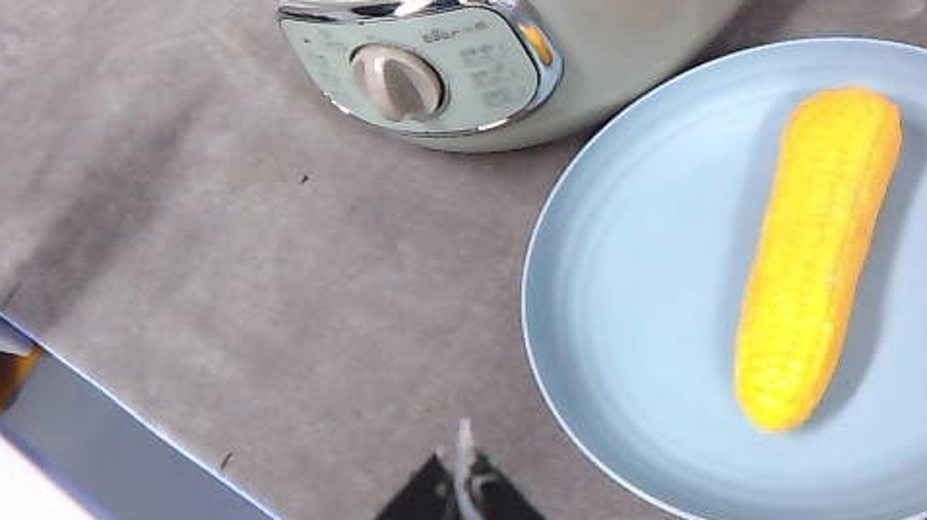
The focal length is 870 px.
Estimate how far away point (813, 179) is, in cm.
31.1
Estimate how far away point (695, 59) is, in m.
0.404
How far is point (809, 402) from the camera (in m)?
0.294
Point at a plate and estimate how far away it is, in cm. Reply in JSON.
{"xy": [639, 309], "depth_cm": 35.8}
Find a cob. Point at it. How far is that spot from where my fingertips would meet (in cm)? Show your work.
Where the fingertips would meet: at (458, 472), depth ~ 13.4 cm
Cob: at (819, 255), depth ~ 29.9 cm
Ahead = object depth - fingertip depth = 29.9 - 13.4 = 16.5 cm
Right of the fingertips ~ 12.3 cm
Down from the fingertips ~ -4.3 cm
Straight-line distance = sqrt(ahead**2 + right**2 + down**2) = sqrt(16.5**2 + 12.3**2 + (-4.3)**2) = 21.0 cm
